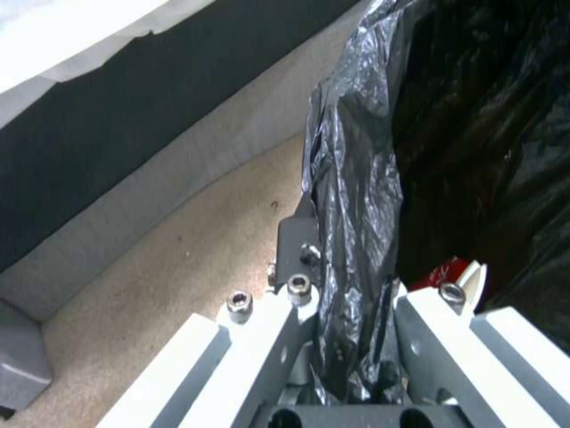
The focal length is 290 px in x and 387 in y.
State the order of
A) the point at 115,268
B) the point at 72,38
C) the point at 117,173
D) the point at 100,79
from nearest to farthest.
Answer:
the point at 72,38, the point at 100,79, the point at 117,173, the point at 115,268

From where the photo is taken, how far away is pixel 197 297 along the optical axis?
52.8 cm

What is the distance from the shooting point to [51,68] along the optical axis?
26.9cm

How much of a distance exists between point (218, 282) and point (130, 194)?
209 mm

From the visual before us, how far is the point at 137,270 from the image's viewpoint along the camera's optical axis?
1.892ft

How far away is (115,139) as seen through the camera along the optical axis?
0.38m

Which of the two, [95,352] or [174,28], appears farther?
[95,352]

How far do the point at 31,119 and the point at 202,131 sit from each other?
0.30 m

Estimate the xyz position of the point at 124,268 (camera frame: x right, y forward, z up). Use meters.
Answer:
(-0.325, 0.582, -0.079)

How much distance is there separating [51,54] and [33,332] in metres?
0.43

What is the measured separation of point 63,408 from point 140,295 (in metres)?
0.17

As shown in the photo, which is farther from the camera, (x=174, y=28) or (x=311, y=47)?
(x=311, y=47)

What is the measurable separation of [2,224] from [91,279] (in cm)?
24.6

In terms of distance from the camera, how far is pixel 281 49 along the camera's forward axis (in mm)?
526

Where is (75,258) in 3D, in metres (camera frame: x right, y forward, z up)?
(-0.387, 0.526, -0.057)

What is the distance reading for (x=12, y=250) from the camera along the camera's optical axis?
37.6 cm

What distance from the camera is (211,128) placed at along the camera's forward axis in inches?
23.15

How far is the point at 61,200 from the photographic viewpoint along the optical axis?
1.227 ft

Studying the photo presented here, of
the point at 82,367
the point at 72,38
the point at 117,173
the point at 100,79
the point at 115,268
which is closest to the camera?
the point at 72,38

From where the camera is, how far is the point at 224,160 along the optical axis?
2.140ft

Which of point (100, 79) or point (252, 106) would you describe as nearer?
point (100, 79)

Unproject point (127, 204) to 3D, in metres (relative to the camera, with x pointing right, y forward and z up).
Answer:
(-0.301, 0.550, 0.018)

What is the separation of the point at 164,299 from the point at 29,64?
1.169ft
